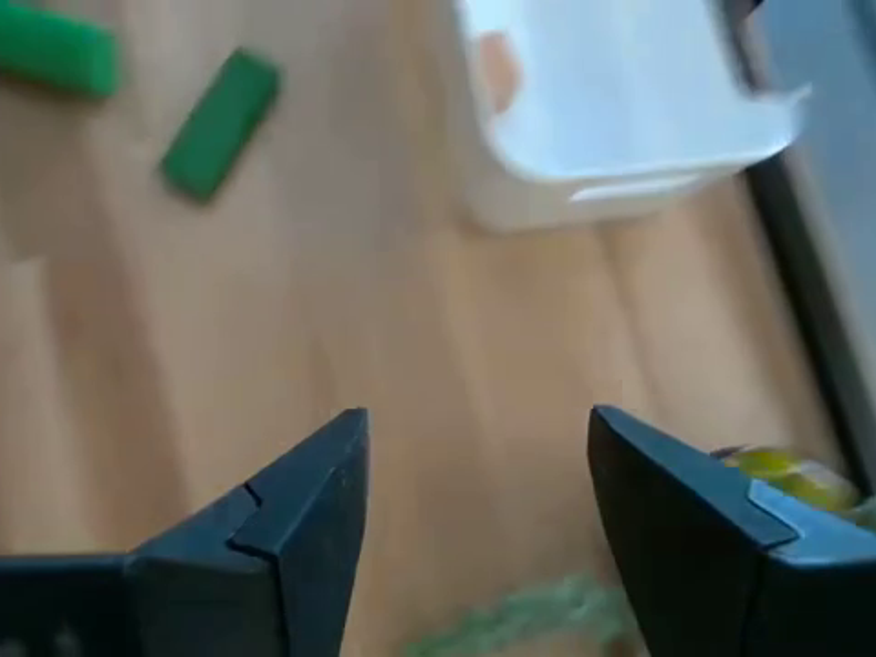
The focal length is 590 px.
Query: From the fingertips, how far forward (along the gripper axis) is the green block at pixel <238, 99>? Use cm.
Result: 20.5 centimetres
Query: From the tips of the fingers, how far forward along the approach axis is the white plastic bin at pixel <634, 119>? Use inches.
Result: 10.2 inches
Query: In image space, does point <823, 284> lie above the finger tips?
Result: yes
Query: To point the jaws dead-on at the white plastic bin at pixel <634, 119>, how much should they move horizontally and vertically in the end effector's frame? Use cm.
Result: 10.4 centimetres right / 4.9 centimetres up
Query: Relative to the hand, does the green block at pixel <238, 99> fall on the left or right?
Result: left
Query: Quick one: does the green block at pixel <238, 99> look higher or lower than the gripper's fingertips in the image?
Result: higher
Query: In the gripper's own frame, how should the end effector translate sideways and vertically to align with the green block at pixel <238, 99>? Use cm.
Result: 10.2 centimetres left / 5.9 centimetres up
